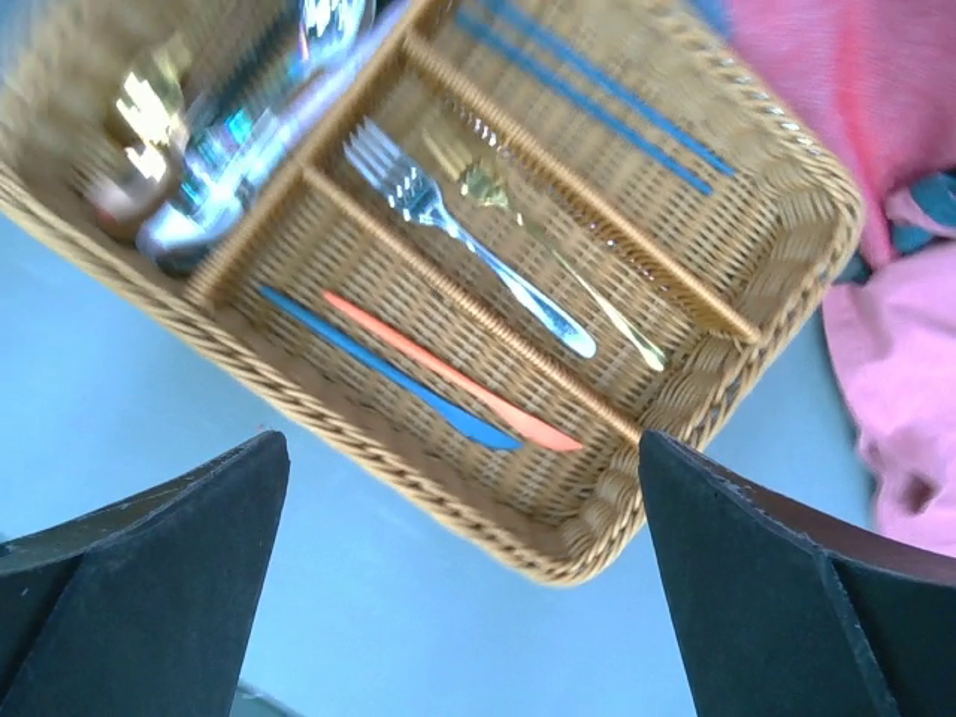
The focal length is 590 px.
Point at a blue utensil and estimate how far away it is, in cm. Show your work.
Pixel: (475, 429)
Endpoints: (260, 292), (511, 450)
Apparent span = √((511 − 260)² + (450 − 292)²) = 297 px
Physical span ≈ 18.2 cm
Distance from the camera = focal length × physical span / apparent span = 590 × 18.2 / 297 = 36.2 cm
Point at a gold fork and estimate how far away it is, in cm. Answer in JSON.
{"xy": [480, 179], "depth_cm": 35.3}
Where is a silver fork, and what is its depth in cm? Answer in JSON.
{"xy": [413, 193], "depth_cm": 34.8}
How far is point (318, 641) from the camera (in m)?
0.392
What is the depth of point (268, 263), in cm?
34.8
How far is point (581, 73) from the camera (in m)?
0.354
